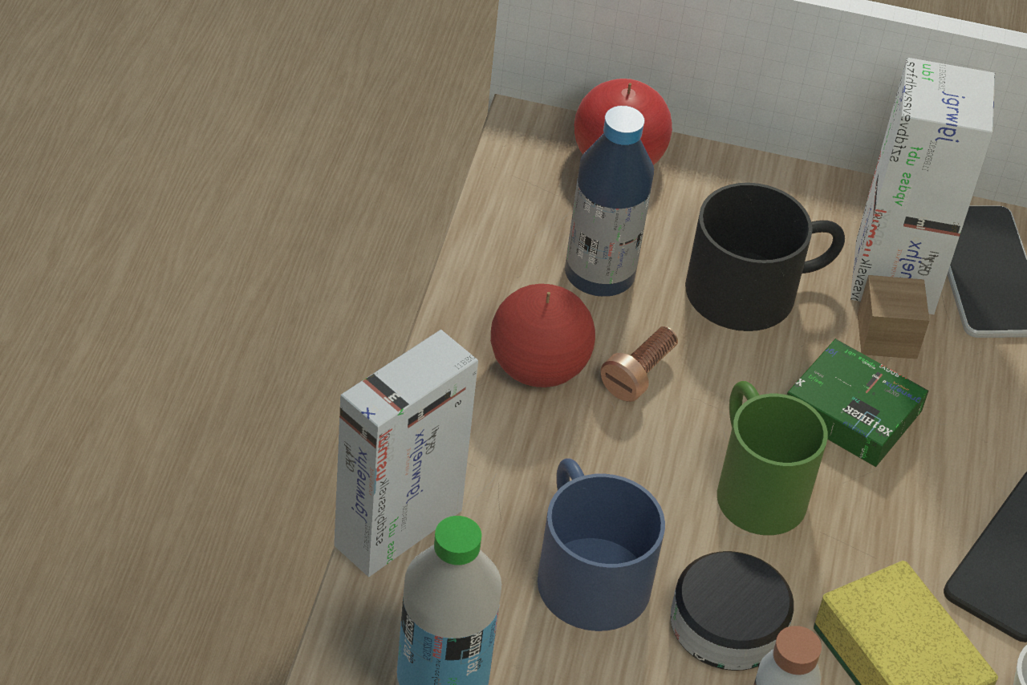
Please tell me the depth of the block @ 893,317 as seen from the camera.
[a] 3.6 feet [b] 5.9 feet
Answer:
b
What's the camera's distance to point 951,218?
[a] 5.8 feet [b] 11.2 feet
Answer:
a
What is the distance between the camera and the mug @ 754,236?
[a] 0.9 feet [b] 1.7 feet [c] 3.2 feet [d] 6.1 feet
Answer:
d
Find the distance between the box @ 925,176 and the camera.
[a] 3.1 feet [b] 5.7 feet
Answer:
b
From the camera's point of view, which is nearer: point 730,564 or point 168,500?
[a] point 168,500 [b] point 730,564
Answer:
b
